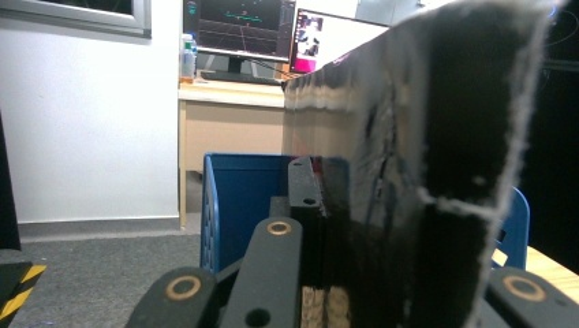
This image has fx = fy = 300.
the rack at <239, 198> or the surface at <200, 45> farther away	surface at <200, 45>
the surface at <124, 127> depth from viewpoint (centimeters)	127.5
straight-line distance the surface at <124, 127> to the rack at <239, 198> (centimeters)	124.8
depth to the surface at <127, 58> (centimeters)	117.8
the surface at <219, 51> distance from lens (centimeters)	166.5
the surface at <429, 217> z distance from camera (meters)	0.046
